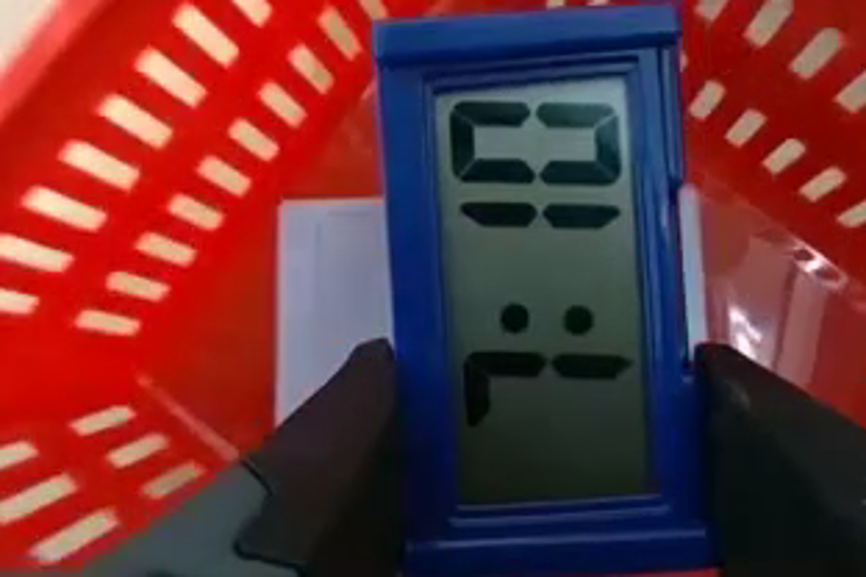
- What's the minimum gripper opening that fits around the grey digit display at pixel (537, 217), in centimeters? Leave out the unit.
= 2.2
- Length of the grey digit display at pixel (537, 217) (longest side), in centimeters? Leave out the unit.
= 4.5
